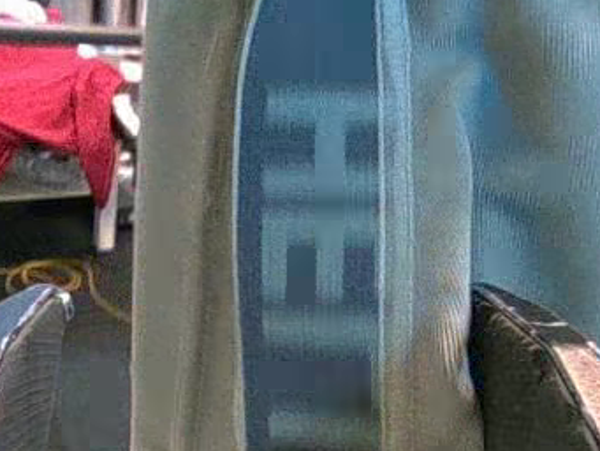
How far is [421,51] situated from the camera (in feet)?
0.40

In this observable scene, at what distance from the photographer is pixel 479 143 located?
0.372ft

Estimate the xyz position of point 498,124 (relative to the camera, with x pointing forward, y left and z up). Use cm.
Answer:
(11.5, -3.0, 1.6)

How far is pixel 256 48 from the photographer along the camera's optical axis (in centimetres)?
11.6

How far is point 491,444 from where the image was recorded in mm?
100

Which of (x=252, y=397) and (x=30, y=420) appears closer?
(x=30, y=420)

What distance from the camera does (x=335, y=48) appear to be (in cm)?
11.8

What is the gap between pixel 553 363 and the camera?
0.283 feet

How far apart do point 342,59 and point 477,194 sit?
3.0 centimetres

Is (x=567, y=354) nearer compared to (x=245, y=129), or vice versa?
(x=567, y=354)

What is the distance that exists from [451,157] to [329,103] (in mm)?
21

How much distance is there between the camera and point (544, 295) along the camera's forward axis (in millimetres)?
114

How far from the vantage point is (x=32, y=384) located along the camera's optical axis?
0.295ft

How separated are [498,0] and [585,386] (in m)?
0.07

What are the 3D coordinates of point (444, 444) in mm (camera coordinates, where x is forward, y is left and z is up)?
(103, -20, -31)

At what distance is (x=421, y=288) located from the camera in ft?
0.34

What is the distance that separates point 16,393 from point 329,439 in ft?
0.15

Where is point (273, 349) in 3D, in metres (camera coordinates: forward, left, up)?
(0.111, 0.004, -0.019)

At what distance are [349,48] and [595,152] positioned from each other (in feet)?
0.13

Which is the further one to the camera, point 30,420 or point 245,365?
point 245,365
